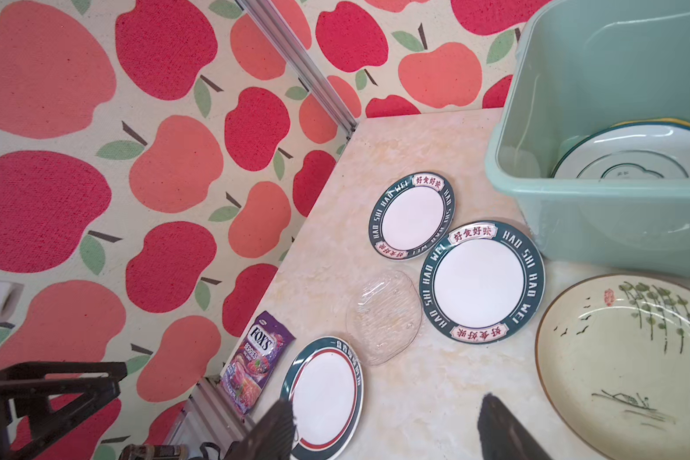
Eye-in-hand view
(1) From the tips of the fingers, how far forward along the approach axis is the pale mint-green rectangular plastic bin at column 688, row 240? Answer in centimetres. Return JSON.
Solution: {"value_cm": 16.1}
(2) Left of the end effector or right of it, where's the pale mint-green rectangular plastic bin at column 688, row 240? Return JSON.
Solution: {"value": "right"}
